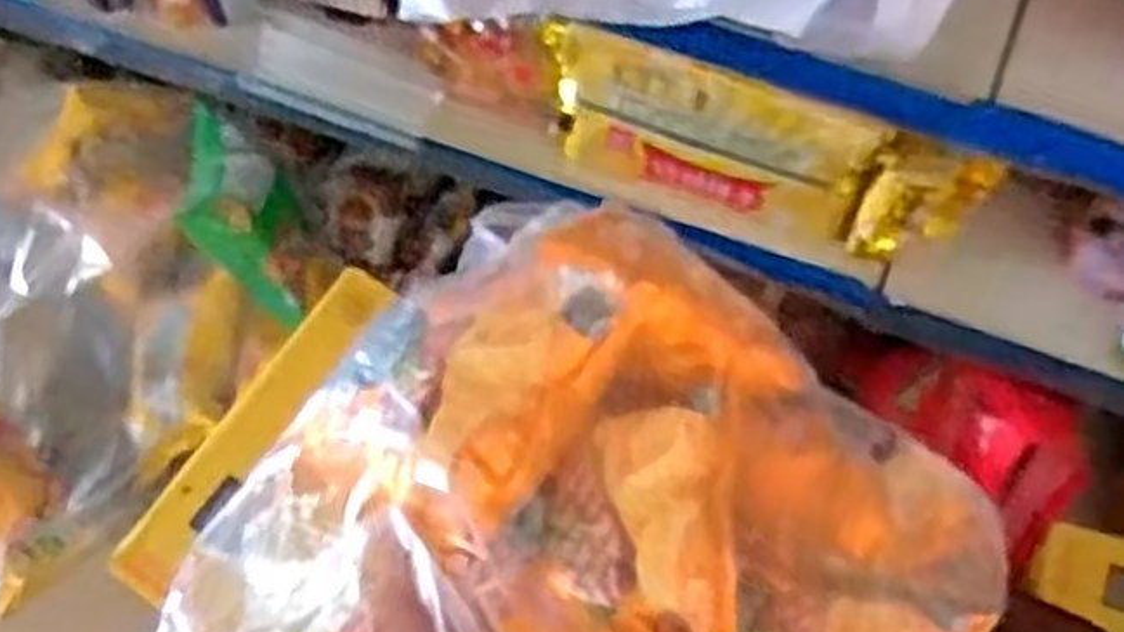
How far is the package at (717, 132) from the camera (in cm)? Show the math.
Opposite edges: (543, 30), (888, 146)
Real span: about 28.7 cm
Apparent span = sqrt((888 - 543)^2 + (146 - 30)^2) = 364 px
Focal length: about 1230 px
Depth = focal length * real span / apparent span = 1230 * 28.7 / 364 = 97.0 cm
